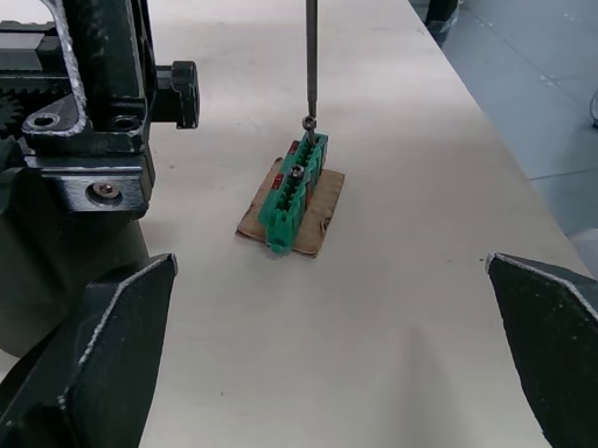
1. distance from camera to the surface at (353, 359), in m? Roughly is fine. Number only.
0.13
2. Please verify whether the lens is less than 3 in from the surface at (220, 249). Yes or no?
No.
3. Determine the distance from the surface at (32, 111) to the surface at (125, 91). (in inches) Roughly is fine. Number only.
1
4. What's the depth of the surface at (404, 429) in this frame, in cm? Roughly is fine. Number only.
11
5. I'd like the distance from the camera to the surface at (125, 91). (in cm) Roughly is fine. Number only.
8
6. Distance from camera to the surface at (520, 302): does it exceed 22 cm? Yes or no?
No.
